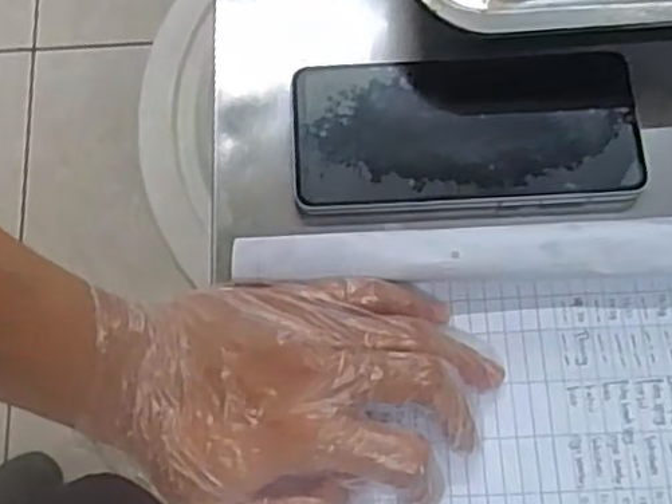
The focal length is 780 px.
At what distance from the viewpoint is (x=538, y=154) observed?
1.226 ft

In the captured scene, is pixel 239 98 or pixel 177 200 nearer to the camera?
pixel 239 98

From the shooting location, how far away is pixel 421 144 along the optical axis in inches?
14.78

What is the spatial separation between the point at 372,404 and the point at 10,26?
138.6 centimetres

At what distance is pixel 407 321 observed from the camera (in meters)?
0.322

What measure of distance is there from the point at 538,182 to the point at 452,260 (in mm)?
63

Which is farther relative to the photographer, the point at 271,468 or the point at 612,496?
the point at 612,496

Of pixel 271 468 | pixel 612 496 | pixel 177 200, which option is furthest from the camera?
pixel 177 200

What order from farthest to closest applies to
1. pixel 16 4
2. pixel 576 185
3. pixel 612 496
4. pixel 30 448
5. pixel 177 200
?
pixel 16 4 → pixel 30 448 → pixel 177 200 → pixel 576 185 → pixel 612 496

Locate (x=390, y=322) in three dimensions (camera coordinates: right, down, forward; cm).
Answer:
(2.3, 2.9, 32.0)

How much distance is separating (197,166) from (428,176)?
0.362 metres

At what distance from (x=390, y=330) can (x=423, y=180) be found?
0.286 feet

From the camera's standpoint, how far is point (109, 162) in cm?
146.6

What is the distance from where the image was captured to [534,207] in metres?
0.367

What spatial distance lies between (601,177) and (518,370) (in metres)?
0.101

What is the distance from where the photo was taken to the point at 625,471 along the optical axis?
1.095 feet

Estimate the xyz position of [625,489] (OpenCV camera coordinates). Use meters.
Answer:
(0.122, 0.101, 0.332)

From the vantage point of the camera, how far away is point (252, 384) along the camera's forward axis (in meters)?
0.305

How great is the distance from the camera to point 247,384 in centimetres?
30.5

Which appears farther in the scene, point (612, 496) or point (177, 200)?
point (177, 200)

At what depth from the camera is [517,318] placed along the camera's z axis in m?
0.354

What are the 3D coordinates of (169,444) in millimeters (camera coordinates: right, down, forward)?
(-66, 76, 306)

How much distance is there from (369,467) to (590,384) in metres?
0.115
